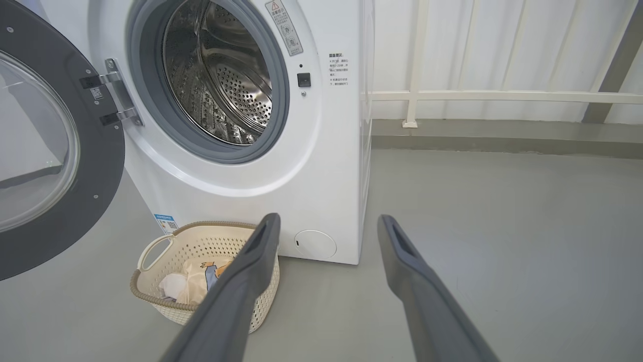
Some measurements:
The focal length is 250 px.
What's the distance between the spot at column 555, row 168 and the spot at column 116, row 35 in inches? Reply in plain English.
Roughly 55.2 inches.

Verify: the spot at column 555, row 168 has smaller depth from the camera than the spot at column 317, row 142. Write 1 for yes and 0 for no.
0

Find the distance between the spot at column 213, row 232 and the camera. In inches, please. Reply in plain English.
About 25.3 inches.

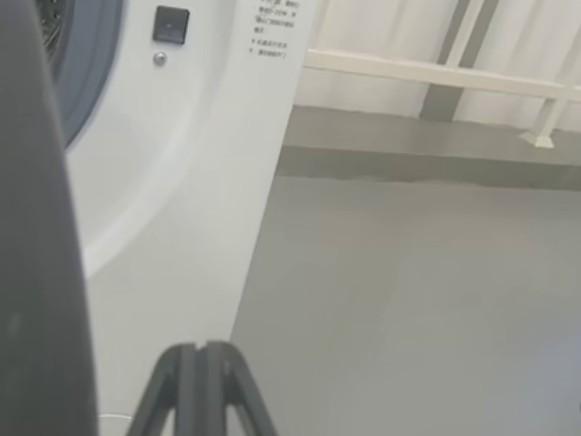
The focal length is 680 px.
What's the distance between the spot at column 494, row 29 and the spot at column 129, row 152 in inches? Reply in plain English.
Roughly 47.9 inches.

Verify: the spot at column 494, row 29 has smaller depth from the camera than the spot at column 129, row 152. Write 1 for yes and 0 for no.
0

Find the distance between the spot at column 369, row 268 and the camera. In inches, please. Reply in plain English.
About 45.1 inches.

